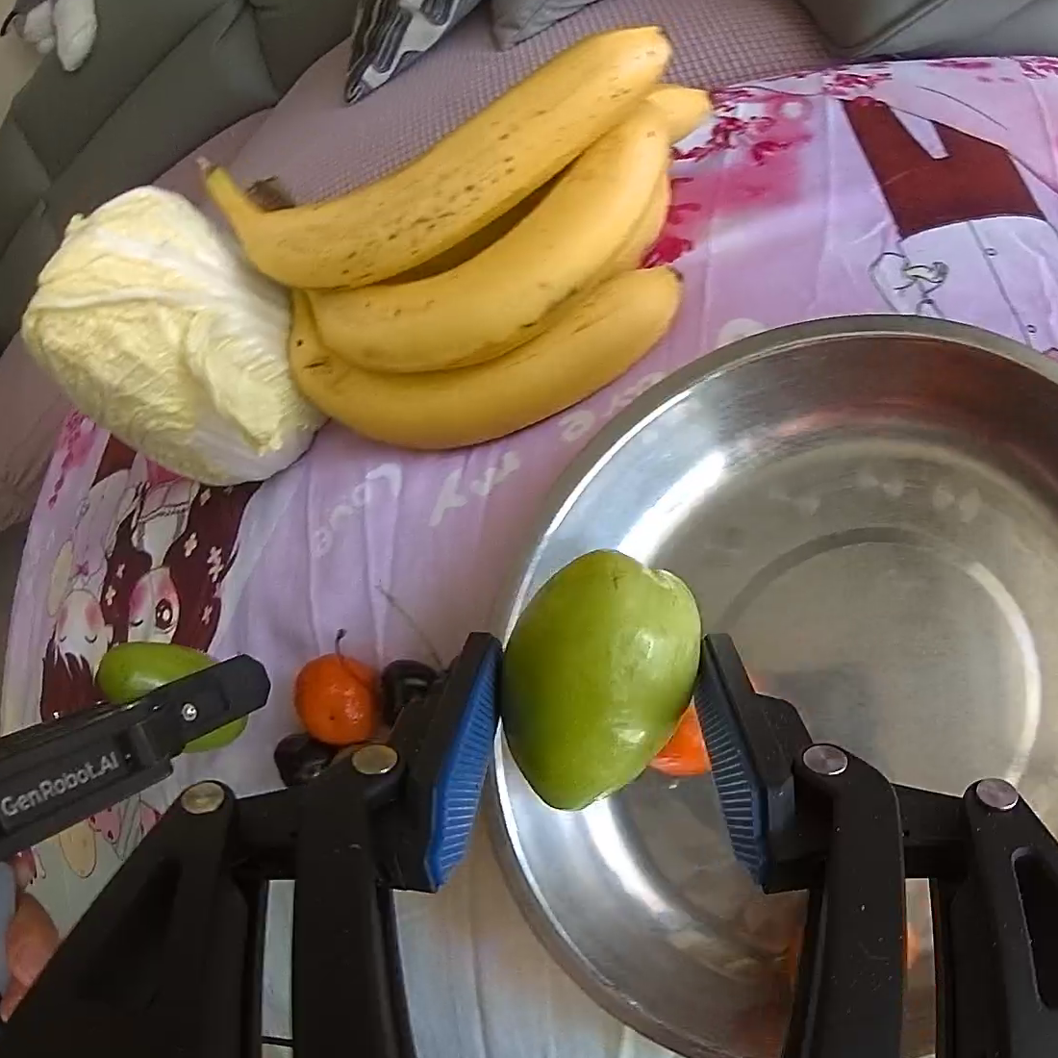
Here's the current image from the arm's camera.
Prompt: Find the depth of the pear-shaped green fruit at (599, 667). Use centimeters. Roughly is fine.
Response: 11 cm

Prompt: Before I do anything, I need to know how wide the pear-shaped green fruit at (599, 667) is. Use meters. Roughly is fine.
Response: 0.04 m

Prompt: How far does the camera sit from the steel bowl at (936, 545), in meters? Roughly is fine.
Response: 0.17 m

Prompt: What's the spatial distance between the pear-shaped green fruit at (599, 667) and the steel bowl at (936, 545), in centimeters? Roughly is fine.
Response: 13 cm

